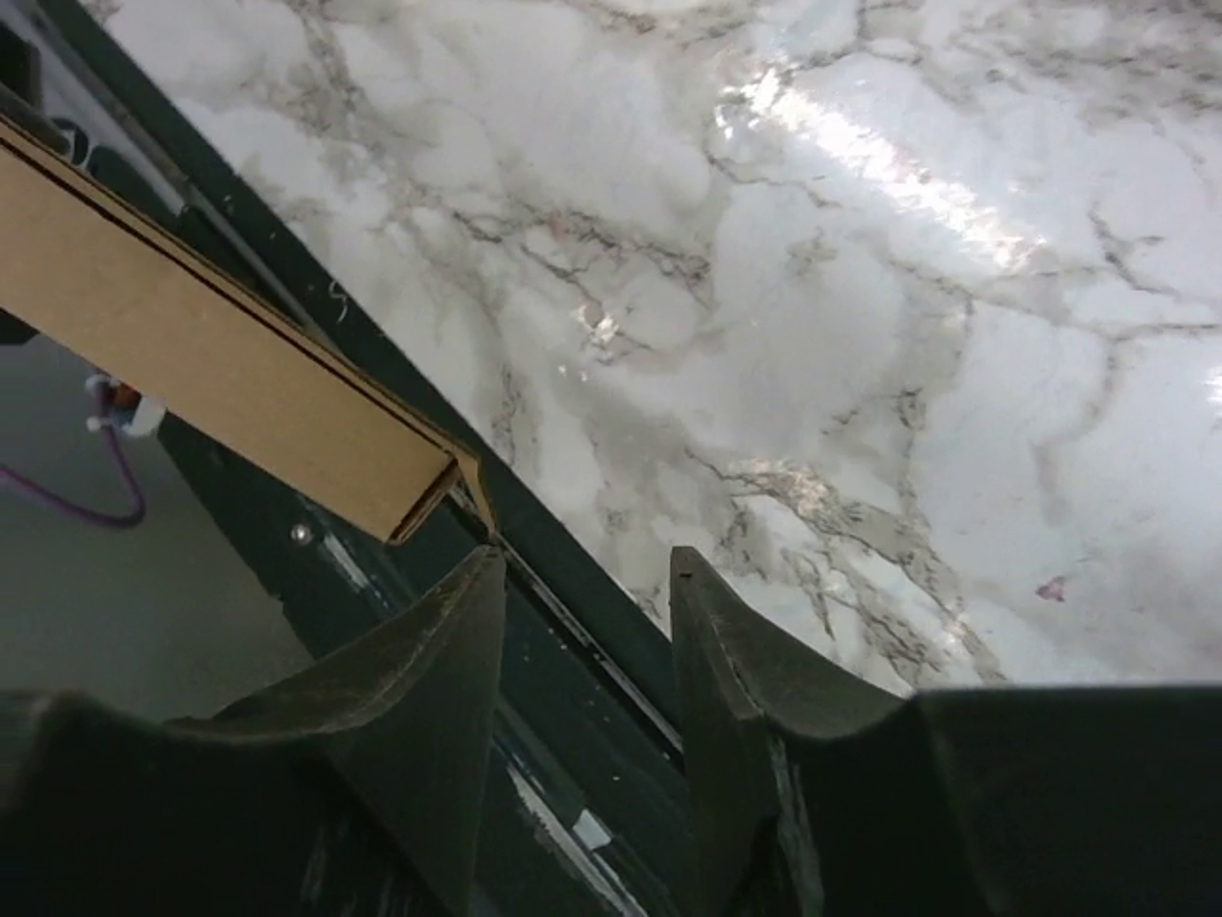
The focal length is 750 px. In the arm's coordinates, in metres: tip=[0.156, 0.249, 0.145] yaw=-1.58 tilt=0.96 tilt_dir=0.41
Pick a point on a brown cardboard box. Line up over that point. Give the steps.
Brown cardboard box: pixel (107, 285)
Spot straight below the gripper: (787, 508)
Gap right in the image ≈ -0.065 m
Gap up in the image ≈ 0.053 m
Image right, in the arm's axes = (cos(yaw), sin(yaw)) = (cos(-1.58), sin(-1.58)) = (-0.009, -1.000)
Image up, in the arm's axes = (-sin(yaw), cos(yaw)) = (1.000, -0.009)
Move = gap right * image right + gap up * image up = -0.065 * (-0.009, -1.000) + 0.053 * (1.000, -0.009) = (0.054, 0.065) m
New position = tip + move = (0.156, 0.249) + (0.054, 0.065) = (0.210, 0.314) m
Distance to move = sqrt(0.054^2 + 0.065^2) = 0.085 m
Lined up before moving (within 0.02 m)? 0.085 >= 0.02, so no
